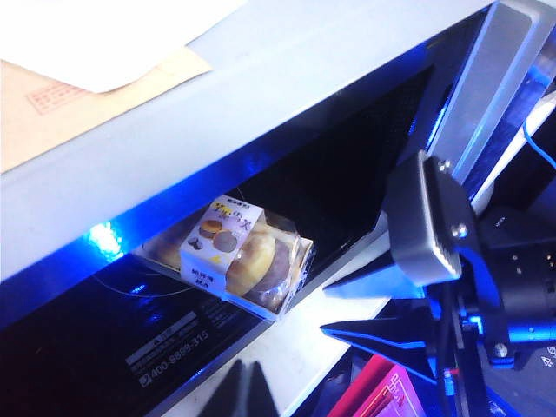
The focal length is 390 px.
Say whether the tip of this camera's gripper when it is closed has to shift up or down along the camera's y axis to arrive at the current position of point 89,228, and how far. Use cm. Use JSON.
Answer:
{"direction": "up", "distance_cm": 3.2}

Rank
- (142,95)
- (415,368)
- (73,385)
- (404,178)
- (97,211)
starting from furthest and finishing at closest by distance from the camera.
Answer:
(73,385) > (415,368) > (404,178) > (142,95) > (97,211)

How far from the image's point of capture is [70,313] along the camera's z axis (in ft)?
1.077

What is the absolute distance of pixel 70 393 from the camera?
29.3cm

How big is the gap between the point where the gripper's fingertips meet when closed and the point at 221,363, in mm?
254

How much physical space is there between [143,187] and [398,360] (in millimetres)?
193

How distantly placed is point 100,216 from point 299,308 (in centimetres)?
27.6

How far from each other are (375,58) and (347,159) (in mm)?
161

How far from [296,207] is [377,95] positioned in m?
0.211

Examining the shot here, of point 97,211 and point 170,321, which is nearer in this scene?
point 97,211

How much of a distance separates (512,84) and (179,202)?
0.754ft

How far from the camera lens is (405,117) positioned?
0.887 ft

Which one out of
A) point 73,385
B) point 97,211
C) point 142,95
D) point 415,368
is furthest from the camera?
point 73,385

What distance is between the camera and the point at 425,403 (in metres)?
0.656

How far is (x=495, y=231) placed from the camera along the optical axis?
741 mm

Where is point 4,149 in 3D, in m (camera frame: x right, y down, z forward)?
(-0.097, -0.021, 0.137)

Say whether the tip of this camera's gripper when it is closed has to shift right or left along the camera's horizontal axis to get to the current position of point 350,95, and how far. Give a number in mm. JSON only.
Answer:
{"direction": "right", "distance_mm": 38}

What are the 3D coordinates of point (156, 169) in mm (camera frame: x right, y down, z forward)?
(-44, -14, 137)

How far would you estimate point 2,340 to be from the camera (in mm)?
311

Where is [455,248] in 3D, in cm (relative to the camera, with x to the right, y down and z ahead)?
(7.9, 1.8, 18.3)

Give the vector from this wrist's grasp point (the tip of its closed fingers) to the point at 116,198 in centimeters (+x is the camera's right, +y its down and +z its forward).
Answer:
(-4.6, -4.1, 3.4)

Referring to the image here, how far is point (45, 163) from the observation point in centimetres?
13.6

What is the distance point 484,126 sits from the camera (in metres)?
0.285

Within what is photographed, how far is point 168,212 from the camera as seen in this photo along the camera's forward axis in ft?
0.469

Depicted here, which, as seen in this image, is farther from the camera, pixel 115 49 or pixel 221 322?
pixel 221 322

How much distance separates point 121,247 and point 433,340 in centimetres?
17.1
